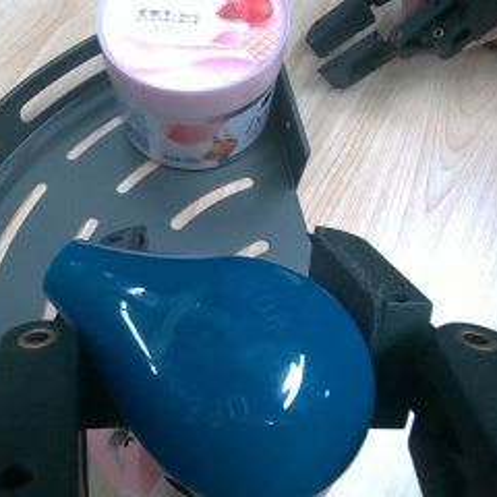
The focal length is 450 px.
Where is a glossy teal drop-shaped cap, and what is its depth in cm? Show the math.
Location: (222, 344)
Edges: (97, 364), (373, 389)
Apparent size = sqrt((373 - 97)^2 + (389 - 364)^2) = 277 px
True size: about 4.7 cm
Distance from the camera = focal length * true size / apparent size = 450 * 4.7 / 277 = 7.6 cm
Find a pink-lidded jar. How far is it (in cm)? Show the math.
Location: (193, 50)
Edges: (112, 84), (274, 84)
Apparent size = 274 - 112 = 162 px
True size: about 8.2 cm
Distance from the camera = focal length * true size / apparent size = 450 * 8.2 / 162 = 22.8 cm
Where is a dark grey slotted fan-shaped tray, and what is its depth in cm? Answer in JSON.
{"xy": [25, 191], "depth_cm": 26.8}
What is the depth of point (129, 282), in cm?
8.2
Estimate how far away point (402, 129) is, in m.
0.28
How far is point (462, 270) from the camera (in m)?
0.24
